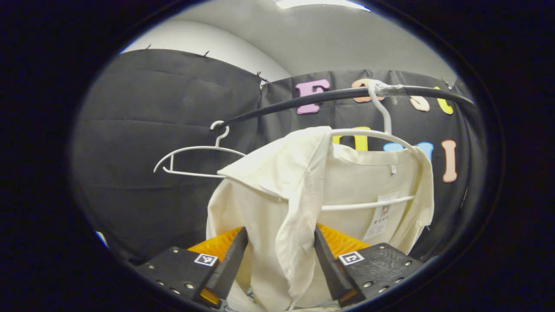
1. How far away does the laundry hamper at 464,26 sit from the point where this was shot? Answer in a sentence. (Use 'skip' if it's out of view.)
skip
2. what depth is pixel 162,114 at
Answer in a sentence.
I'd estimate 62.3 centimeters.
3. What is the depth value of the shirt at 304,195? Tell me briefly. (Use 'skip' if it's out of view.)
Somewhere near 10.4 centimeters.
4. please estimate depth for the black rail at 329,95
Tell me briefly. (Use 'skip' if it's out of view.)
Somewhere near 20.0 centimeters.
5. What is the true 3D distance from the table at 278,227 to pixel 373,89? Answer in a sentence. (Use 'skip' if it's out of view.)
skip
